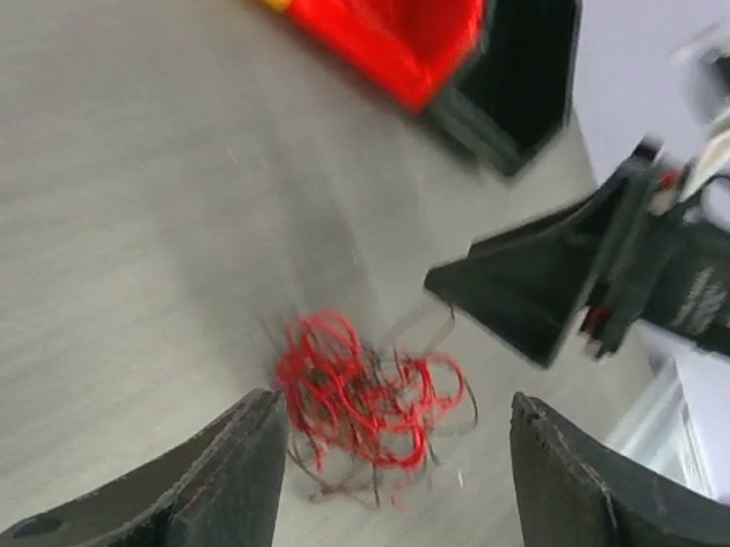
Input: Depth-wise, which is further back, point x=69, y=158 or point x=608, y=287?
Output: point x=69, y=158
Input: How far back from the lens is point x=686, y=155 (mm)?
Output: 672 mm
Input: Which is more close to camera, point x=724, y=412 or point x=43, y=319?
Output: point x=43, y=319
